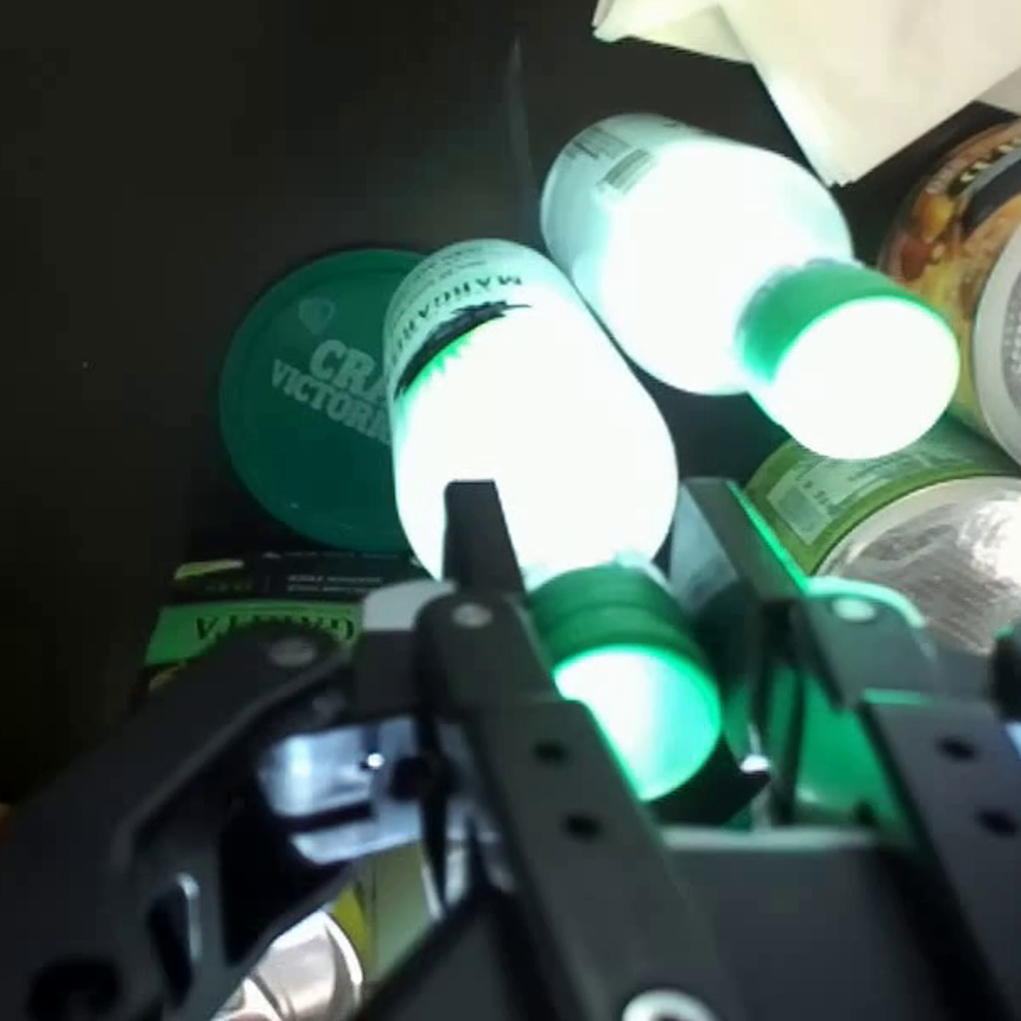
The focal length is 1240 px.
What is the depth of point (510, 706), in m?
0.10
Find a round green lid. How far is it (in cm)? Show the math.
Pixel: (302, 399)
Opposite edges: (309, 538), (322, 258)
Span in pixels = √((322 - 309)² + (538 - 258)²) = 280 px
Real span ≈ 8.0 cm
Depth = focal length × real span / span in pixels = 1240 × 8.0 / 280 = 35.4 cm
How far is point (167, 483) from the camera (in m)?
0.35
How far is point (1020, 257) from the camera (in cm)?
27.8
